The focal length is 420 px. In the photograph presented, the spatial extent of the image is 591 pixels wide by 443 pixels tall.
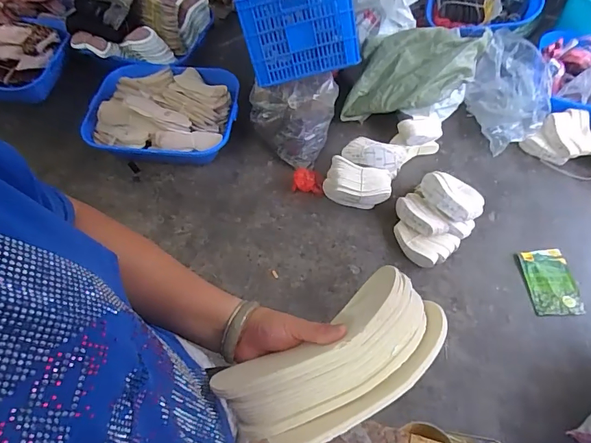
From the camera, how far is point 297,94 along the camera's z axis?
1713mm

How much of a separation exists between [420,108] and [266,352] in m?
1.608

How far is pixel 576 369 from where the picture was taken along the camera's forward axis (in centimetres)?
137.0

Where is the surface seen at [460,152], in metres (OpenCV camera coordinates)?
(0.746, -0.312, 1.917)

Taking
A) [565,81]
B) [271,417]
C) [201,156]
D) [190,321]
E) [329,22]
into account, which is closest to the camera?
[271,417]

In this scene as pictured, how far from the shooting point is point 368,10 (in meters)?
2.003

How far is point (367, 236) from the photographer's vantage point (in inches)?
65.22

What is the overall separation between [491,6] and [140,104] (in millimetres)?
1854

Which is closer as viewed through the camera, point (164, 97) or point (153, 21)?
point (164, 97)

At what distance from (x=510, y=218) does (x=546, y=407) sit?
0.713m

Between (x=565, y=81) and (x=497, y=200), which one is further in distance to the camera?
(x=565, y=81)

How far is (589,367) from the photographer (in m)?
1.372

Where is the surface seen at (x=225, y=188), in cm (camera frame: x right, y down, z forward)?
(-30.5, -14.4, 183.8)

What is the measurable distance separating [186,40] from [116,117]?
2.030 feet

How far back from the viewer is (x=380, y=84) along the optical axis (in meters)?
1.925

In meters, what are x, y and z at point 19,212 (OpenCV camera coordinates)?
(-0.165, -0.006, 0.254)

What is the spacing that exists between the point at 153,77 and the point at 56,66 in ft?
2.065

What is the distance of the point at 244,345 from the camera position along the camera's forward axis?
0.442m

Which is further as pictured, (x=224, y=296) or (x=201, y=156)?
(x=201, y=156)

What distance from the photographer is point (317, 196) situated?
1.778 meters

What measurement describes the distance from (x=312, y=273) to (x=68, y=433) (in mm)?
1422

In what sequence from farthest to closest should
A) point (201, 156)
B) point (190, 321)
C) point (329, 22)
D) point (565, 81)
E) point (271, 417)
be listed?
point (565, 81), point (201, 156), point (329, 22), point (190, 321), point (271, 417)

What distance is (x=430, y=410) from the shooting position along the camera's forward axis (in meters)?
1.349
